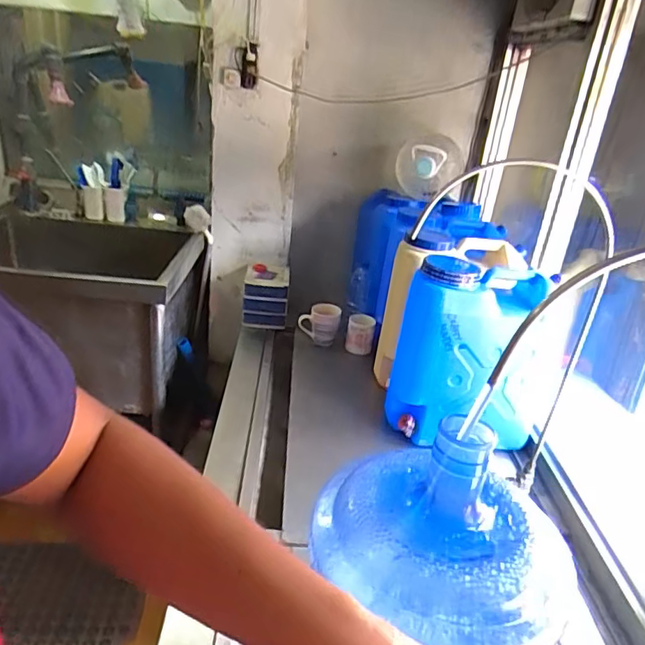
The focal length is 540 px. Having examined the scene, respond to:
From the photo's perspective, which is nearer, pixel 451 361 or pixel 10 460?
pixel 10 460

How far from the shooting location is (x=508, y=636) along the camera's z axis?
45.1cm

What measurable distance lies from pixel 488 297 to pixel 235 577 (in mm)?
868

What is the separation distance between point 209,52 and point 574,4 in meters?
0.96

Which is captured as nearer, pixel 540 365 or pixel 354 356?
pixel 540 365

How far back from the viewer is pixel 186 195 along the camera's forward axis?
1.85 meters

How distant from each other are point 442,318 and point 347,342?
0.51 m

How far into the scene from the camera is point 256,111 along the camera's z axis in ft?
4.92

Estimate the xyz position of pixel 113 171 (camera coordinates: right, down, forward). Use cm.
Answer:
(-66.1, -47.8, 172.6)

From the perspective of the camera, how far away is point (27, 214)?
175.3 cm

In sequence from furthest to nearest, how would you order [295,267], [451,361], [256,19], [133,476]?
[295,267], [256,19], [451,361], [133,476]

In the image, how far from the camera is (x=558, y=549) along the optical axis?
1.780 feet

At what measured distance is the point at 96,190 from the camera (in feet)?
5.61

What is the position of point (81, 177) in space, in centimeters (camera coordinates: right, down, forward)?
(-75.6, -45.6, 171.1)

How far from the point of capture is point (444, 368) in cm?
111.9

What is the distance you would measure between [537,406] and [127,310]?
97.6 cm

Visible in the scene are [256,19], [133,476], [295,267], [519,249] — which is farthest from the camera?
[295,267]

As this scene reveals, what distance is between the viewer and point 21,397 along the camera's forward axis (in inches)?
11.39

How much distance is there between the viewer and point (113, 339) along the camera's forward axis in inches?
53.62

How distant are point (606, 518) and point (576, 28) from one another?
4.707 ft

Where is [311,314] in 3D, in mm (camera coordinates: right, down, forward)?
(-33, -23, 1549)

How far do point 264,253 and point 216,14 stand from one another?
2.193 ft

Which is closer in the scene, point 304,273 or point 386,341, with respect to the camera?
point 386,341
